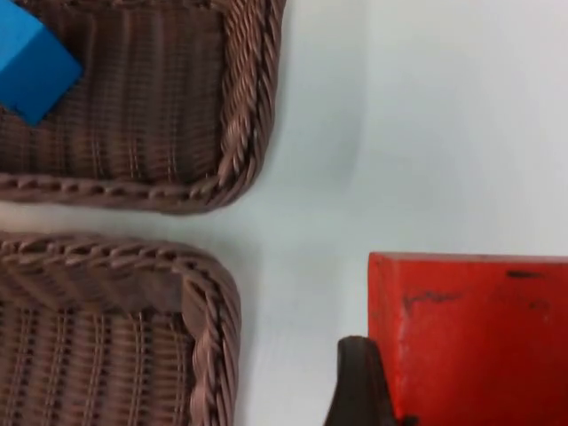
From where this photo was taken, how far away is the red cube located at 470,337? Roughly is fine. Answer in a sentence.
The estimated depth of the red cube located at 470,337 from the camera is 9 centimetres.

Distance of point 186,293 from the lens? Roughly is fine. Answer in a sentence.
Seen from the camera, point 186,293 lies at a depth of 27 centimetres.

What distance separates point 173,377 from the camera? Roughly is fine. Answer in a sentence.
The estimated depth of point 173,377 from the camera is 30 centimetres.

